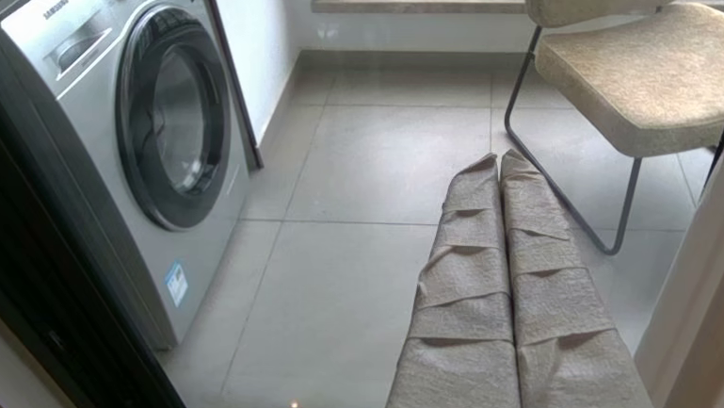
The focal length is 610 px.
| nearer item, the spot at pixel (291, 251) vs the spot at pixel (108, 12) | spot at pixel (108, 12) |
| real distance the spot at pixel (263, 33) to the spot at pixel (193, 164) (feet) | 2 |
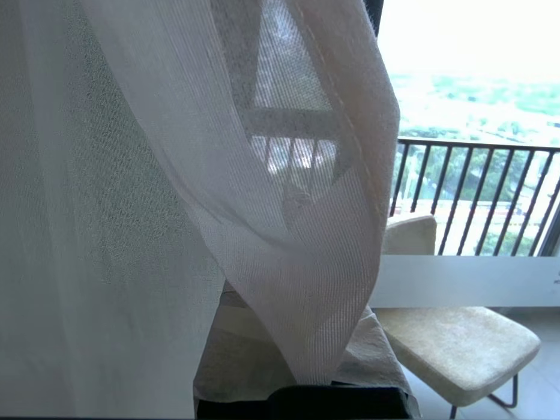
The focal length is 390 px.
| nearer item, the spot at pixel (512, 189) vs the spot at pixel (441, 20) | spot at pixel (441, 20) |
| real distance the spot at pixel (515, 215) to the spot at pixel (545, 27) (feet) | 3 |
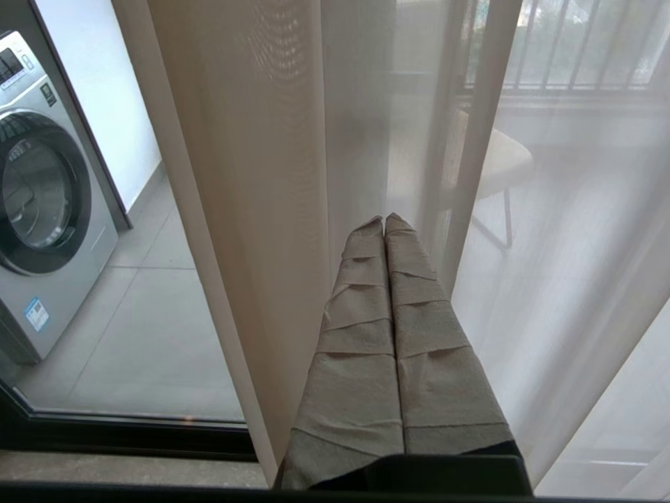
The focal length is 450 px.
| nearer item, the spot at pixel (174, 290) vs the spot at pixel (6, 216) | spot at pixel (6, 216) |
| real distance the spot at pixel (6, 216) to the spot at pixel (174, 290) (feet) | 2 |
